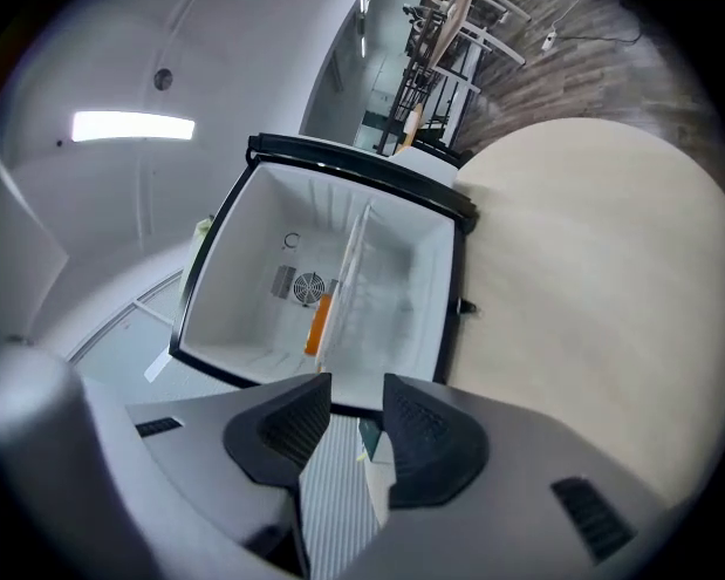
Operator: If I'm looking through this camera, how far away is pixel (211, 209)? (Unit: cm) Roughly is fine.
Robot: 224
Operator: If I'm looking through this camera, how far away is pixel (388, 327)? (Unit: cm) Roughly is fine.
Robot: 48
Operator: If I'm looking through this camera, how far away is pixel (469, 404)? (Unit: cm) Roughly is fine.
Robot: 6
Operator: If I'm looking through this camera, how far away is pixel (513, 340)? (Unit: cm) Roughly is fine.
Robot: 20
